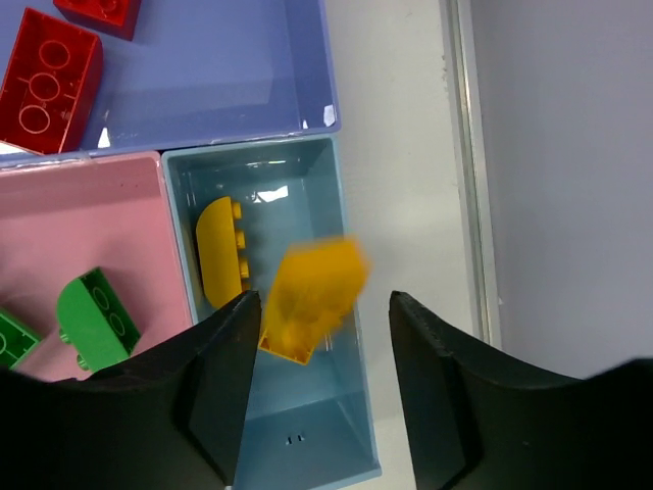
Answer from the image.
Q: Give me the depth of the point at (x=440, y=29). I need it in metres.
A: 0.26
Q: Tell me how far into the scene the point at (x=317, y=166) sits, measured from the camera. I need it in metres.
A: 0.21
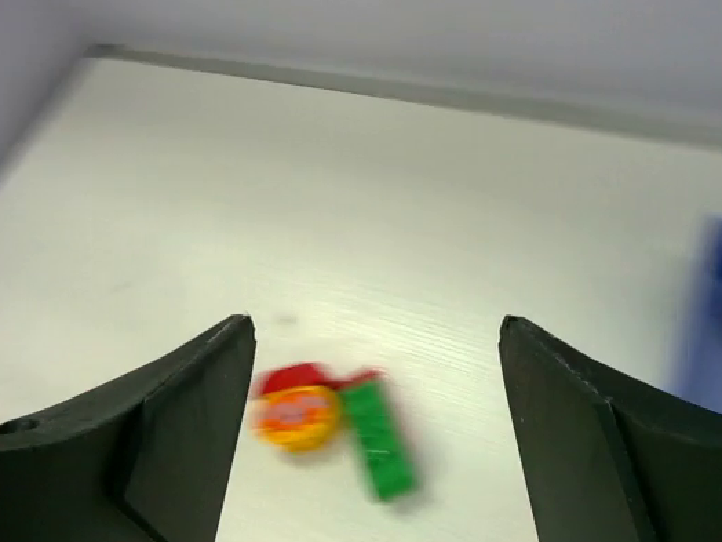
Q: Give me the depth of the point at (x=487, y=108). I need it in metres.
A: 0.51
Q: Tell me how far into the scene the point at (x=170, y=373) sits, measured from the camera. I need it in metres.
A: 0.10
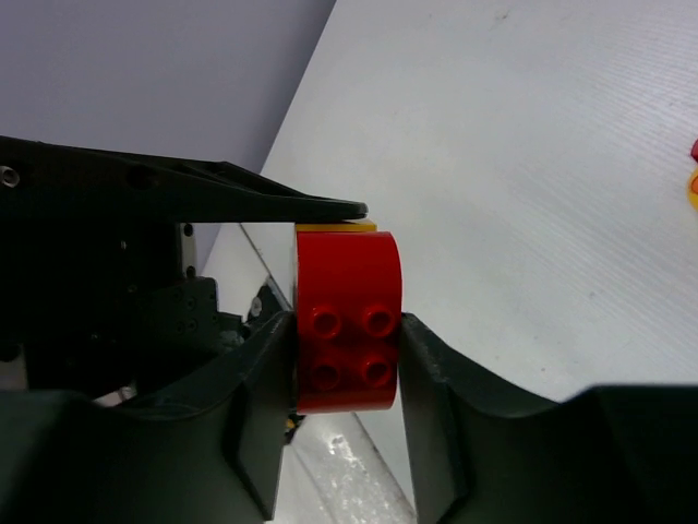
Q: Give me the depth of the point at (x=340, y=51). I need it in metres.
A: 0.57
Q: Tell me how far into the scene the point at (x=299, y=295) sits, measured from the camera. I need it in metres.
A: 0.13
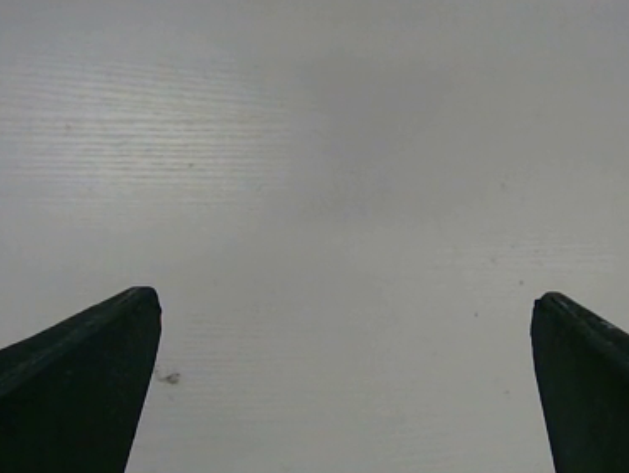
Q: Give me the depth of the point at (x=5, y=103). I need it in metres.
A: 0.41
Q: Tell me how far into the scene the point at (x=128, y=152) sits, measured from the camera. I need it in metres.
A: 0.41
